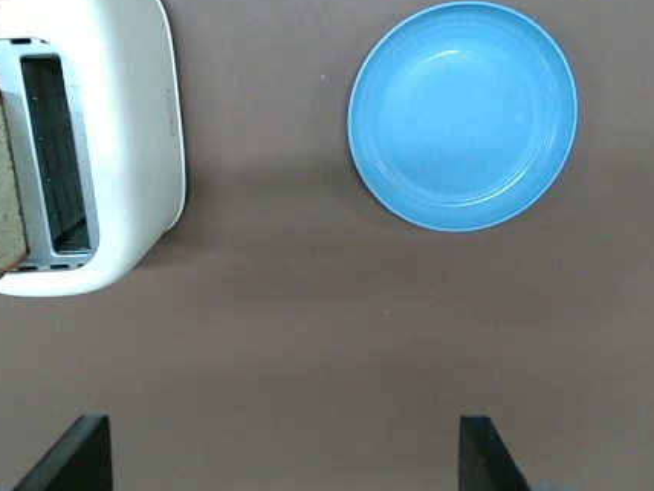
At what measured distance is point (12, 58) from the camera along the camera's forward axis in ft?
1.160

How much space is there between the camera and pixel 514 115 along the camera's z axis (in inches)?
20.43

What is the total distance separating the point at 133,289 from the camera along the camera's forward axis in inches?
22.59

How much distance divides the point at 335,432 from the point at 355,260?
191mm

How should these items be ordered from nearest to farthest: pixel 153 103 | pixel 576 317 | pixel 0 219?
1. pixel 0 219
2. pixel 153 103
3. pixel 576 317

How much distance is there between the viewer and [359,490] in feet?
2.147

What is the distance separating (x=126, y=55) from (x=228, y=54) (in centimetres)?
13.6

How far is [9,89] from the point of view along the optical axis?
0.361 m

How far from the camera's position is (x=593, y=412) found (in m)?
0.627

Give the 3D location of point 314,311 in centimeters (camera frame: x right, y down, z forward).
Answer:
(-1.3, 6.3, 58.4)

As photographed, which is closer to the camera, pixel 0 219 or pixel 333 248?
pixel 0 219

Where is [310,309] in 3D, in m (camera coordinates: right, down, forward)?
(-0.016, 0.062, 0.584)

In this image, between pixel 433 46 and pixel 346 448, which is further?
pixel 346 448

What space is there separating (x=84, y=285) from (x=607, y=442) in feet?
1.803

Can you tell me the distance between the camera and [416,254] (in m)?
0.566

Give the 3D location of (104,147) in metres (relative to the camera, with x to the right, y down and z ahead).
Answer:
(-0.141, -0.062, 0.371)

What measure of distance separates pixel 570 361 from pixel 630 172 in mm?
199

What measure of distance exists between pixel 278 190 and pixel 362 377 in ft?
0.690

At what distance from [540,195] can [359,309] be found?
0.200 meters

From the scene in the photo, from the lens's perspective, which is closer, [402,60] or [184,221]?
[402,60]

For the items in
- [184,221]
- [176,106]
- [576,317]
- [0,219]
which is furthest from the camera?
[576,317]

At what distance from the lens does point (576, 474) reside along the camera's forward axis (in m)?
0.652

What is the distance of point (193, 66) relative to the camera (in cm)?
50.5
